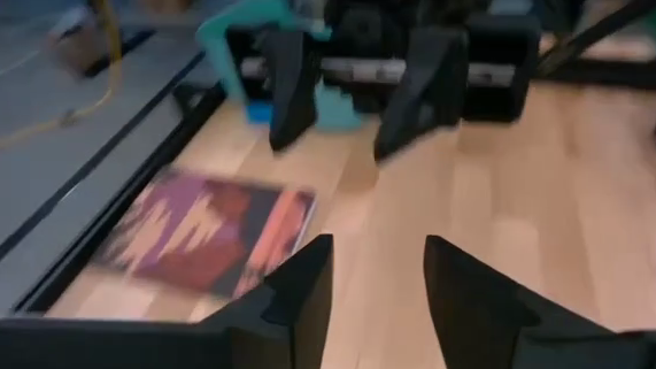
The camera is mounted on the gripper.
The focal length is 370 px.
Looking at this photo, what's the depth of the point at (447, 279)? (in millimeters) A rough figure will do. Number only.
83
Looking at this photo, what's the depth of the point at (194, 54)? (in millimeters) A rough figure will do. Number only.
2635
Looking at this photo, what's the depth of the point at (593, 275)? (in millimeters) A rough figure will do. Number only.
351
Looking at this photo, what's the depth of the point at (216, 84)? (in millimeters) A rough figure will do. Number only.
618
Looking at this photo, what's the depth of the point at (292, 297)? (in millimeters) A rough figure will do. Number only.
69
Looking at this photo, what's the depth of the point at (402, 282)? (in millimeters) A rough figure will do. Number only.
367
